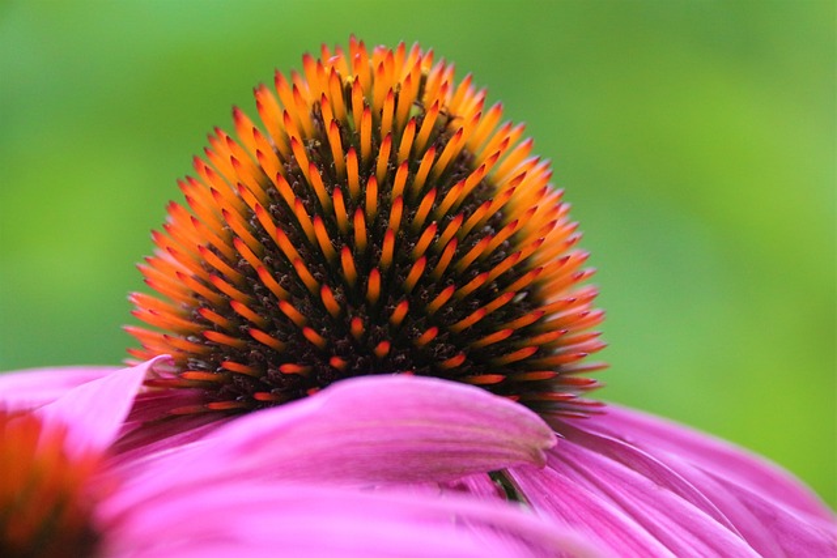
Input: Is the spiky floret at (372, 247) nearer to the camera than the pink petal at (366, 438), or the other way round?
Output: The pink petal
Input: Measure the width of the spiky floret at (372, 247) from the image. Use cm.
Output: 3.2 cm
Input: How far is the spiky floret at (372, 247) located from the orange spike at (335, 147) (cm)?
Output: 0.9 cm
